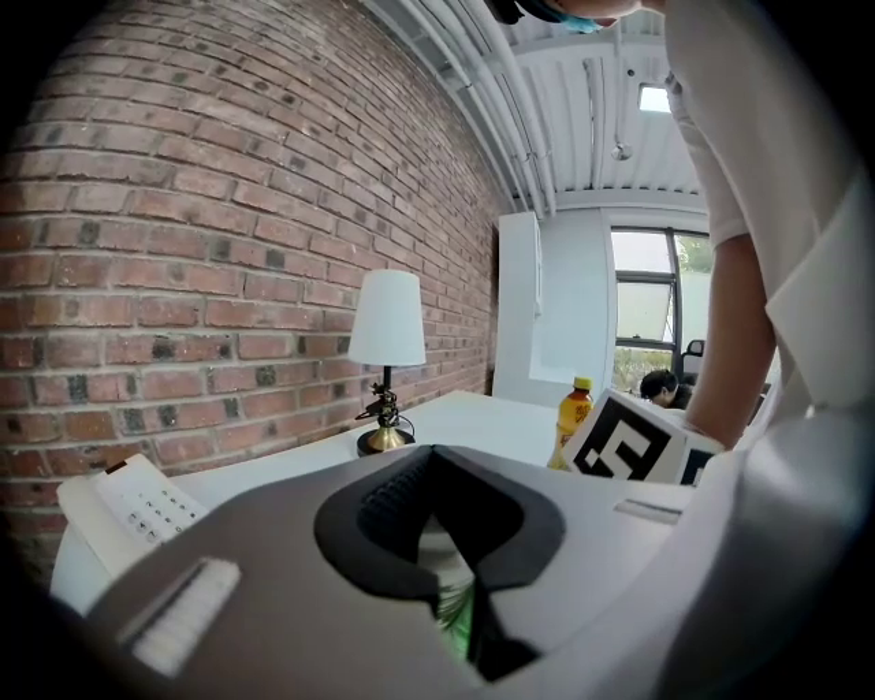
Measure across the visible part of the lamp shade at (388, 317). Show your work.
Real span ≈ 12.3 cm
Endpoints: (356, 317), (421, 317)
Apparent span = 421 - 356 = 65 px
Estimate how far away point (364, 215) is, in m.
0.507
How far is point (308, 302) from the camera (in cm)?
41.2
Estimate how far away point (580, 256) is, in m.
2.155
